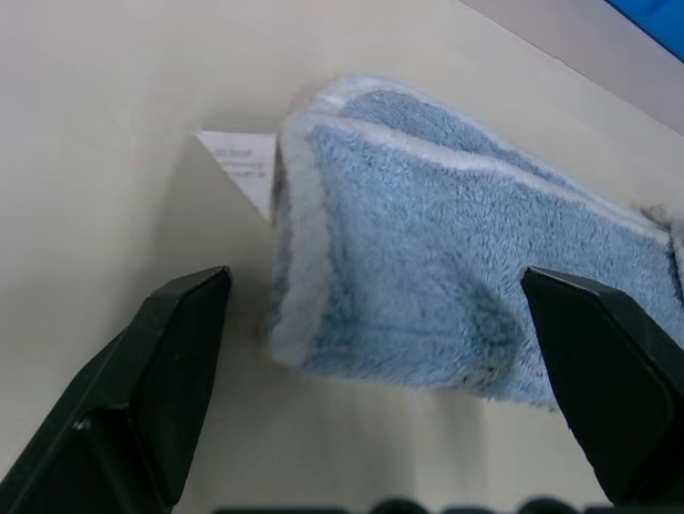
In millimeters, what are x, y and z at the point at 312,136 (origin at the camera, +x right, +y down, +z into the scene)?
(-8, -30, 111)

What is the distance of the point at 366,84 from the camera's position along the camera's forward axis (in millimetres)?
147

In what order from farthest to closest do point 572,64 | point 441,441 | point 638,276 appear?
1. point 572,64
2. point 638,276
3. point 441,441

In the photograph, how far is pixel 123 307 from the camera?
0.311 feet

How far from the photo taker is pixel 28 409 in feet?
0.262

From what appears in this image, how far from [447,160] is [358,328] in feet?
0.201

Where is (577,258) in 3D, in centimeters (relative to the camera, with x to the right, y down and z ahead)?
(7.8, 0.1, 14.5)

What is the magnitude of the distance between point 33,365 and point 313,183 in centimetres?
6.7

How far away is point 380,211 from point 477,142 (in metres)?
0.061

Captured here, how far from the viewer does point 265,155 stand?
0.121 metres

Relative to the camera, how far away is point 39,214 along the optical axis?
0.095 m

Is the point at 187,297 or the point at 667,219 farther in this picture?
the point at 667,219

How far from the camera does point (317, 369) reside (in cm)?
9.8

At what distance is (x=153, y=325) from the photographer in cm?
6.9

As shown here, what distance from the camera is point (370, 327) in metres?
0.095

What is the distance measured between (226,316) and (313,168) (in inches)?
1.58

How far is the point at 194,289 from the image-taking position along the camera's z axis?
0.260 feet

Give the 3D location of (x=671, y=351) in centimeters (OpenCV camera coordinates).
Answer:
(5.1, 1.5, 6.7)

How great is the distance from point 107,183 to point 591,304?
0.354 feet

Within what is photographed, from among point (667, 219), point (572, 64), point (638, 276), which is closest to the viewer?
point (638, 276)

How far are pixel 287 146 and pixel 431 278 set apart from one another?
0.049m

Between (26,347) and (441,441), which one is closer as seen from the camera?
(26,347)

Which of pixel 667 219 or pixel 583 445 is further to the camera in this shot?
pixel 667 219
